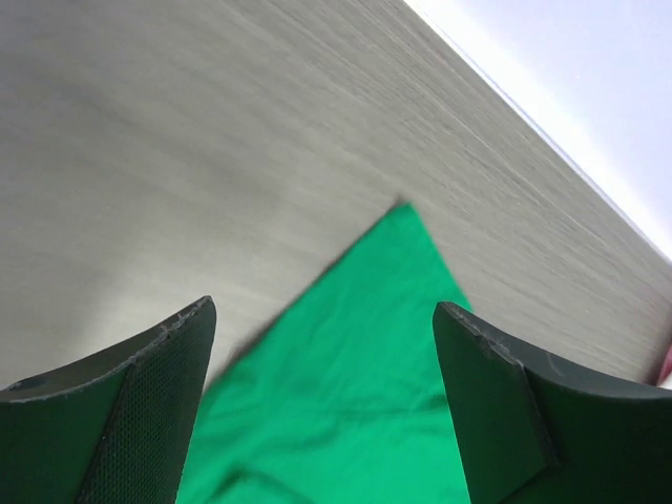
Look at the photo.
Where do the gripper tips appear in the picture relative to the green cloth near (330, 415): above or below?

above

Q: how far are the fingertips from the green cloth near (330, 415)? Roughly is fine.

19cm

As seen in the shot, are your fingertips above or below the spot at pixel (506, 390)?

above

